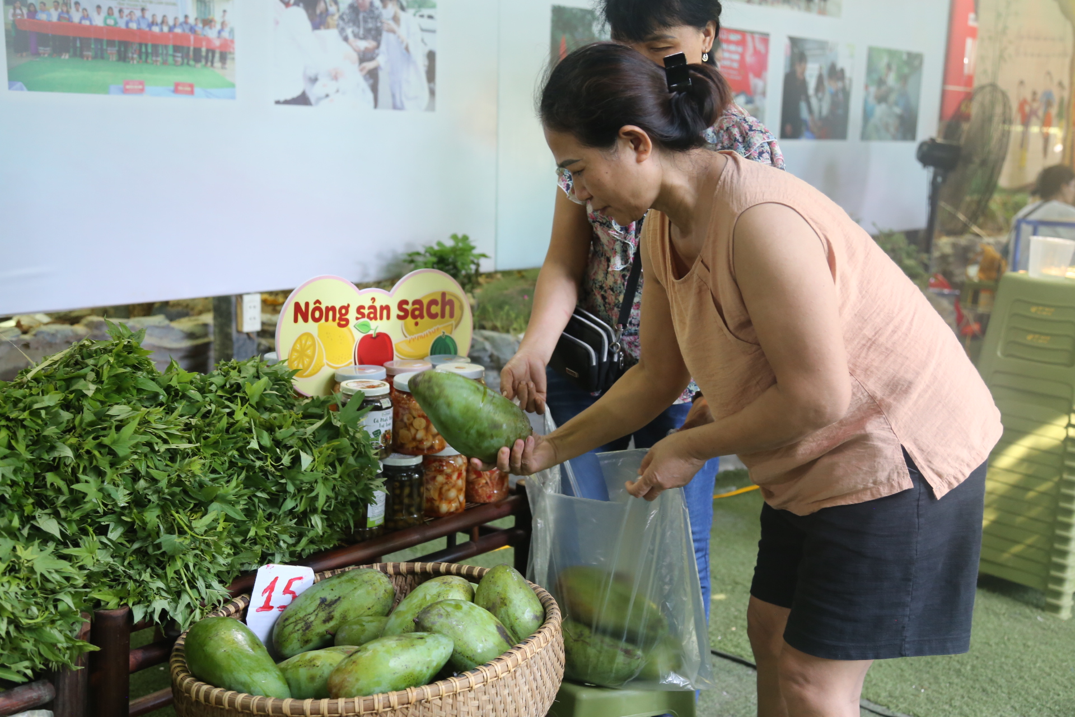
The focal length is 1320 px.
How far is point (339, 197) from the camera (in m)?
2.46
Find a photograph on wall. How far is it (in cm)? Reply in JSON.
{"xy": [816, 89], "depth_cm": 349.3}
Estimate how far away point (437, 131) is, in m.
2.60
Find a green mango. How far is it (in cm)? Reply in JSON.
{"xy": [390, 664], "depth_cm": 149.9}
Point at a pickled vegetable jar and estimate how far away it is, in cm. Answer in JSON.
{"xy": [413, 423], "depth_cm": 197.9}
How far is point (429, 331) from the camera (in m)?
2.29
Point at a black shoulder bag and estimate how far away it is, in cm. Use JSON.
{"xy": [597, 342], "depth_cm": 202.9}
